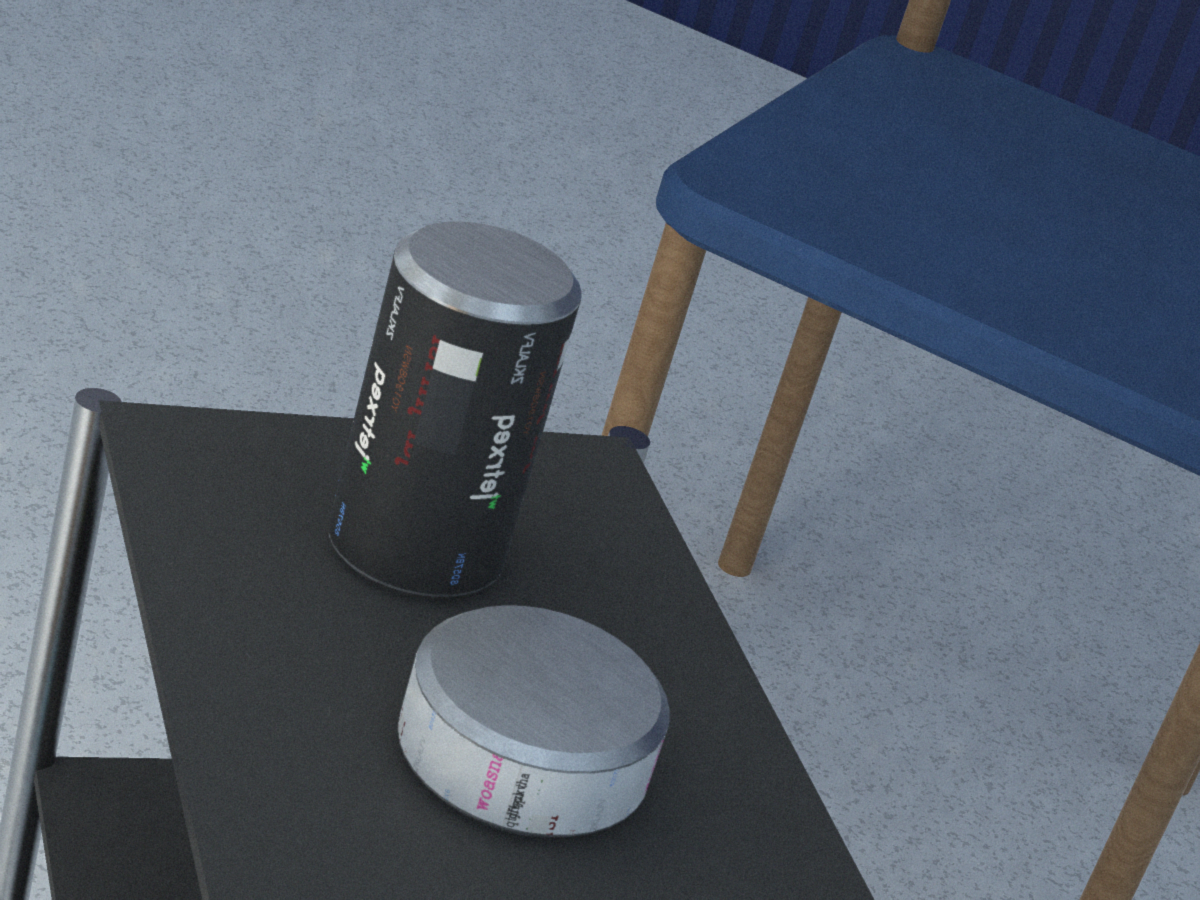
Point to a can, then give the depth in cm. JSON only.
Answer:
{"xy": [452, 408], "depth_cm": 83.5}

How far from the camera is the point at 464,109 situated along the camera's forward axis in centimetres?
262.9

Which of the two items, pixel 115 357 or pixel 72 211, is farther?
pixel 72 211

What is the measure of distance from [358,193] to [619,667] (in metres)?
1.626

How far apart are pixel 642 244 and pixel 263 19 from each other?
0.546 metres

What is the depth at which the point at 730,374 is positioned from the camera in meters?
2.266

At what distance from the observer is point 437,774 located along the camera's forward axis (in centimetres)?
77.9

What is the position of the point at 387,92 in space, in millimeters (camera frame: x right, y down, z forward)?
(-226, -380, 2615)

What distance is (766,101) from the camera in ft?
9.445

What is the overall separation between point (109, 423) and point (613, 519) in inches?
7.72

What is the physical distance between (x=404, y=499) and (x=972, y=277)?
0.652 m

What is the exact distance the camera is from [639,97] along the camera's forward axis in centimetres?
278.7

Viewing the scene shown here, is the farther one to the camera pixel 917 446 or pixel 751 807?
pixel 917 446

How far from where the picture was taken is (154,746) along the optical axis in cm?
160.7

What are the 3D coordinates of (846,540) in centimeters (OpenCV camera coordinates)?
(20.7, 7.6, 206.4)

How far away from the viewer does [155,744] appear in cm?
160.9

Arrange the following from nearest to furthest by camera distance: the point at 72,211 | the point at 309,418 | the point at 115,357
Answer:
1. the point at 309,418
2. the point at 115,357
3. the point at 72,211

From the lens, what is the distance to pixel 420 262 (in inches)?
32.68
